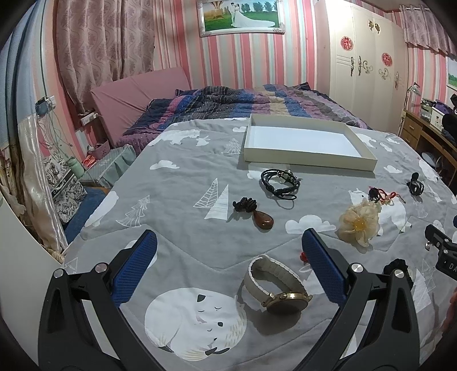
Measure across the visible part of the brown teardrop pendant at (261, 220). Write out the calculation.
Actual size ≈ 3.2 cm
Edges: (253, 217), (273, 224)
Apparent size = √((273 − 253)² + (224 − 217)²) = 21 px
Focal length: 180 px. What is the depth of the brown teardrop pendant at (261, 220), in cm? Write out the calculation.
Depth = focal length × actual size ÷ apparent size = 180 × 3.2 ÷ 21 = 27.4 cm
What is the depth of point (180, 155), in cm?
42.6
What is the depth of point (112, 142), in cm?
127.4
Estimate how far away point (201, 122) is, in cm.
59.4
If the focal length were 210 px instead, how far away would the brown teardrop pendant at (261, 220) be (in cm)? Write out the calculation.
Depth = focal length × actual size ÷ apparent size = 210 × 3.2 ÷ 21 = 32.0 cm
